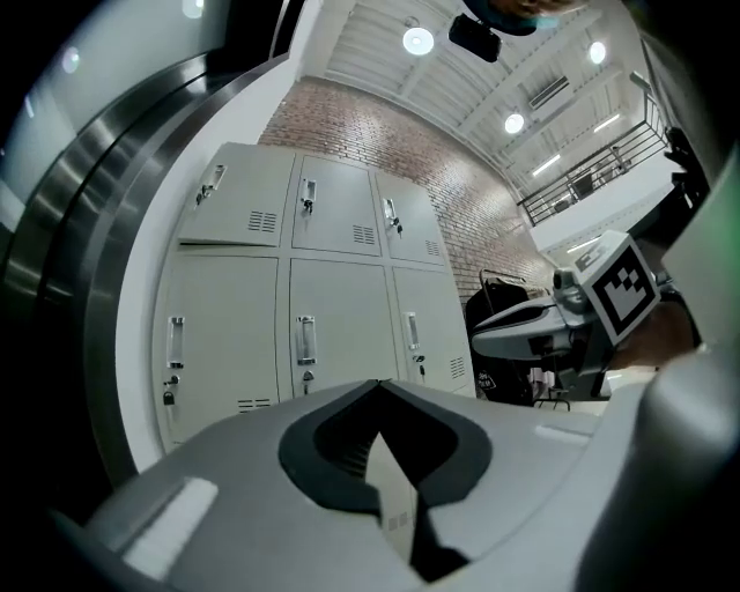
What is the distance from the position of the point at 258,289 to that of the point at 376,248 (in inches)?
13.56

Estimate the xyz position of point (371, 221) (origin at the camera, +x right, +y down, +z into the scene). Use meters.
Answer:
(0.001, -0.238, 0.549)

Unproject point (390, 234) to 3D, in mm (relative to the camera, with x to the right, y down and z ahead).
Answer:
(63, -201, 566)

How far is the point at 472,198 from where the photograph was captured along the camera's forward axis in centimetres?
202.6

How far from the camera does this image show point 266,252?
380 millimetres

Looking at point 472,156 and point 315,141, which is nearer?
point 315,141

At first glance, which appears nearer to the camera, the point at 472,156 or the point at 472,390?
the point at 472,390

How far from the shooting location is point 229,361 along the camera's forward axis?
0.282 metres

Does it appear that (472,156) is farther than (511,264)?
Yes

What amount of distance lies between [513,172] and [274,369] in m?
6.790

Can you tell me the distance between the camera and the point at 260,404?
283mm

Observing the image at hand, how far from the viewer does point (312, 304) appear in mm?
394

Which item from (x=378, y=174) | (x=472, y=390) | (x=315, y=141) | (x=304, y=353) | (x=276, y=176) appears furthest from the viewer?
(x=315, y=141)

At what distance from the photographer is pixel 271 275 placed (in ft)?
1.215

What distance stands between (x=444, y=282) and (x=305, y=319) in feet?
1.596

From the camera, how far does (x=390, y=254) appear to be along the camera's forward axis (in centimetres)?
53.7

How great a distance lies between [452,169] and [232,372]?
308.1cm

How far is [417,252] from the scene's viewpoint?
0.595 m

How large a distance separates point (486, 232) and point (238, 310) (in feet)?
7.854

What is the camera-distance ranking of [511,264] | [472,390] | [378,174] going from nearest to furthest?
[472,390]
[378,174]
[511,264]

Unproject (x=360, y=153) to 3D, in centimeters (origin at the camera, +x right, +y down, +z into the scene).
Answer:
(-10.3, -127.8, 132.9)

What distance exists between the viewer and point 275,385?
30.8 centimetres

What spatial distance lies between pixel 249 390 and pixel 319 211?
49.0 centimetres
